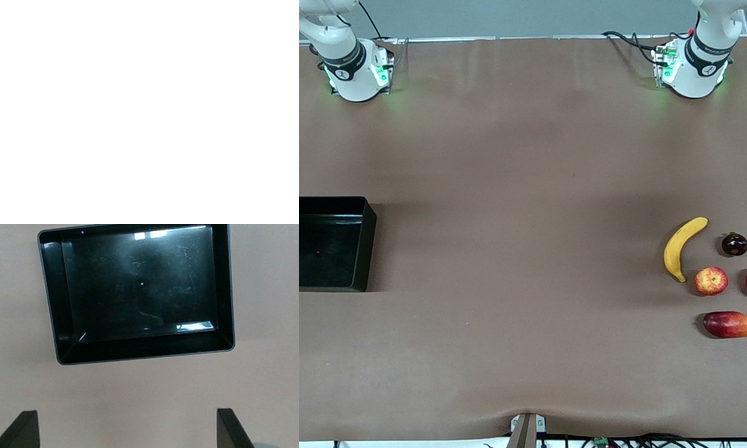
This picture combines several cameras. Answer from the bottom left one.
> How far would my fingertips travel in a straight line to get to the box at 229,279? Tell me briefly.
Distance is 41.0 centimeters.
